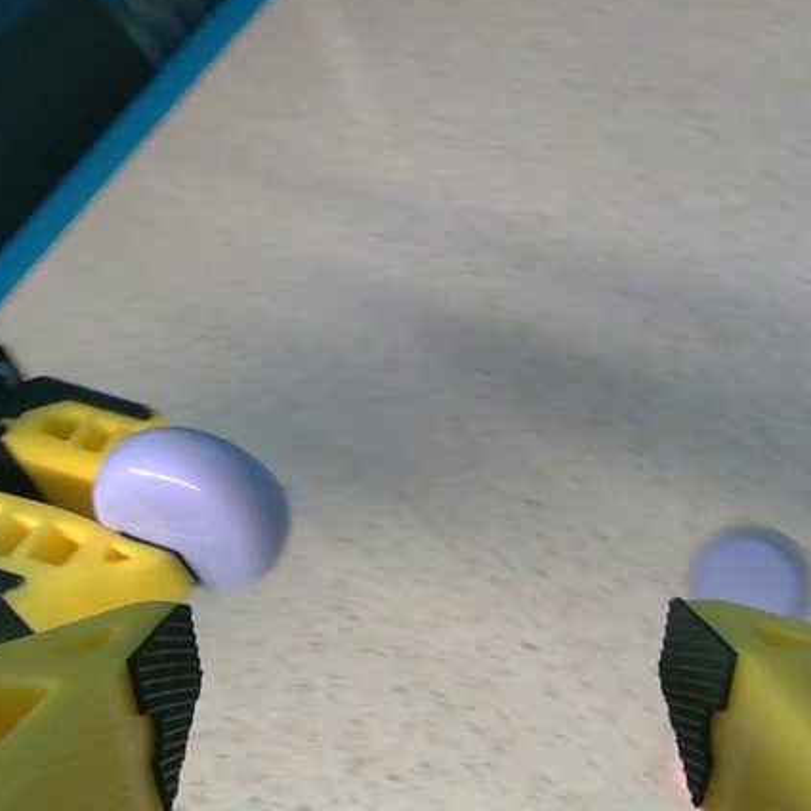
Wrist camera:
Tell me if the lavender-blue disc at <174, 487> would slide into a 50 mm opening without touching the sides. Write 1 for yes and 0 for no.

1

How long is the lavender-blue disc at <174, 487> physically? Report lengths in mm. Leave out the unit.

47

